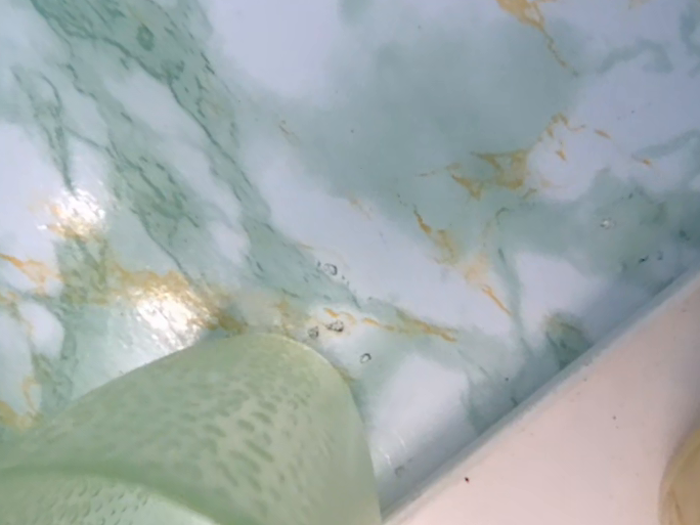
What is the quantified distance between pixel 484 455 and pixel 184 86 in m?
0.114

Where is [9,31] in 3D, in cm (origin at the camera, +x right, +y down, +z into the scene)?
(-8.3, -5.3, 17.3)

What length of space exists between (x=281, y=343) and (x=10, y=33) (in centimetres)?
9.7

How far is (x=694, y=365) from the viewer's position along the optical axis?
0.536 feet

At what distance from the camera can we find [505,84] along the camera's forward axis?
0.529 feet

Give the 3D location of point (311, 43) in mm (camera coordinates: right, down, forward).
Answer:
(-8, -48, 165)

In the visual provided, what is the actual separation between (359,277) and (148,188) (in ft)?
0.188

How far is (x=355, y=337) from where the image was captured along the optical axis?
0.176 metres

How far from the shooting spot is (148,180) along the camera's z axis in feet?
0.576

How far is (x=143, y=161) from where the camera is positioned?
6.88 inches

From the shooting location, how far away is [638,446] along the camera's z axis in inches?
6.64

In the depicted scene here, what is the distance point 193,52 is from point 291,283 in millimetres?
57

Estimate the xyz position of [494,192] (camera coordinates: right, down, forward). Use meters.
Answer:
(0.035, -0.015, 0.166)

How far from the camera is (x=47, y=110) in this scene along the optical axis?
0.576 feet

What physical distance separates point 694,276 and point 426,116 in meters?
0.069

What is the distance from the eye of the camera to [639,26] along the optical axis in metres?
0.155

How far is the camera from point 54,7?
0.561 ft
